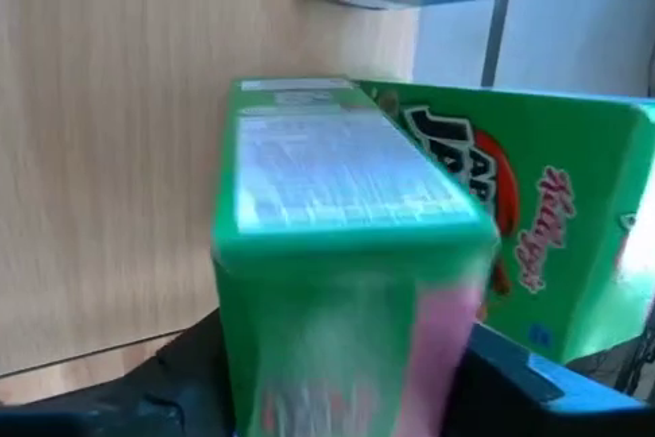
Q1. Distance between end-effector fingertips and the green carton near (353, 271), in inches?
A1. Roughly 2.1 inches

